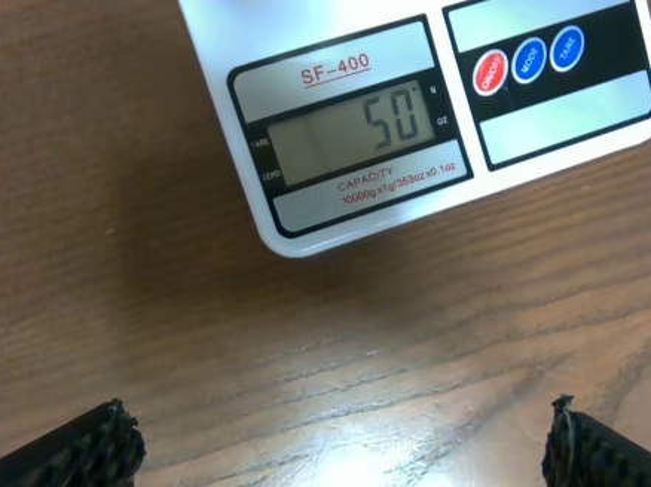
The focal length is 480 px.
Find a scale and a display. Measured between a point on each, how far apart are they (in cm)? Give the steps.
Scale: pixel (400, 106), depth ~ 15.5 cm
Display: pixel (378, 123), depth ~ 15.4 cm
Offset in the image plane ~ 0.9 cm
Depth offset = 15.5 - 15.4 = 0.1 cm
Straight-line distance = sqrt(offset in the image plane**2 + depth offset**2) = sqrt(0.9**2 + 0.1**2) = 0.9 cm
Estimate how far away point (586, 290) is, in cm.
17.9
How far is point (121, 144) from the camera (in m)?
0.162
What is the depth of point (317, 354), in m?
0.167
